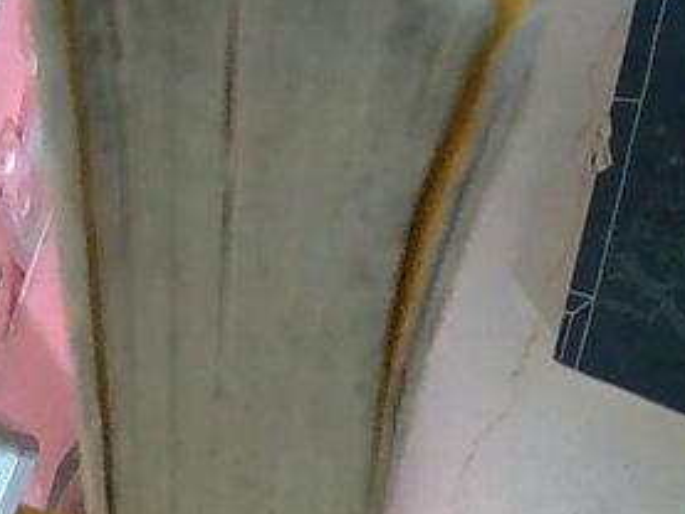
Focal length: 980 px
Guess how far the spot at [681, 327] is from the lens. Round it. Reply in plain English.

Somewhere near 24 centimetres.

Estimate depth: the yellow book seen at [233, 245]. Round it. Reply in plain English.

The depth is 5 centimetres.

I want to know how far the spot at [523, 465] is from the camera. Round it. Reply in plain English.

Approximately 28 centimetres.

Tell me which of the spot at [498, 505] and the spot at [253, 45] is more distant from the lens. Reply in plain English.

The more distant is the spot at [498, 505].

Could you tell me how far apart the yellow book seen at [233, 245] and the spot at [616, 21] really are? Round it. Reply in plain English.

About 24 centimetres apart.

